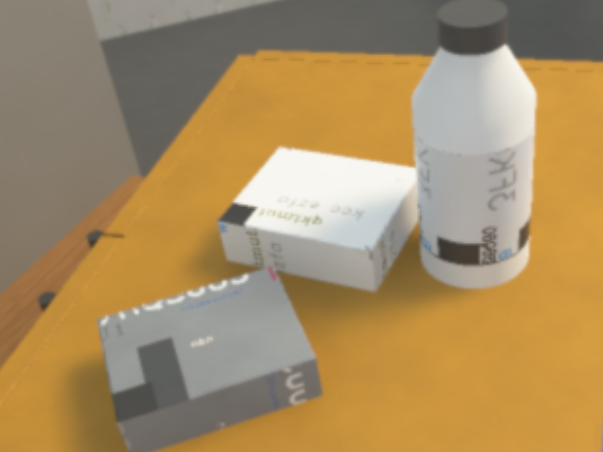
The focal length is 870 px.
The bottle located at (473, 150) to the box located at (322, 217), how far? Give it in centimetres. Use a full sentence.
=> The distance from the bottle located at (473, 150) to the box located at (322, 217) is 10 cm.
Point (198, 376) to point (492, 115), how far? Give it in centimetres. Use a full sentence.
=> The distance from point (198, 376) to point (492, 115) is 17 cm.
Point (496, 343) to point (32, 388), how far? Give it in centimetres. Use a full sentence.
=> The distance from point (496, 343) to point (32, 388) is 22 cm.
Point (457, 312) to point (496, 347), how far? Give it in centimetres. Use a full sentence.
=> The distance from point (457, 312) to point (496, 347) is 3 cm.
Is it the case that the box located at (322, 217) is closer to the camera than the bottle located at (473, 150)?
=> no
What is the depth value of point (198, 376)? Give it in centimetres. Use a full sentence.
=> Relative to the camera, point (198, 376) sits at a depth of 38 cm.
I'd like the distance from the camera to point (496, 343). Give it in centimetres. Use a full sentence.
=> Point (496, 343) is at a depth of 41 cm.
